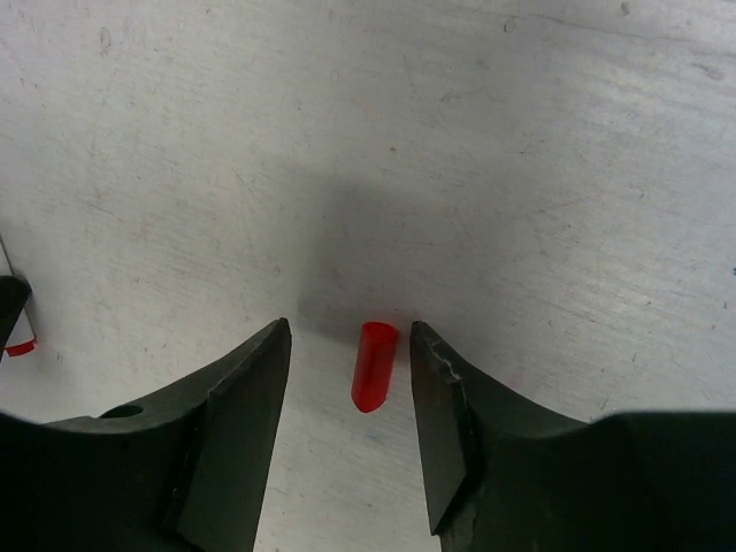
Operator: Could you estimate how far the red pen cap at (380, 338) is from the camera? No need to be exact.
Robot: Roughly 6 in
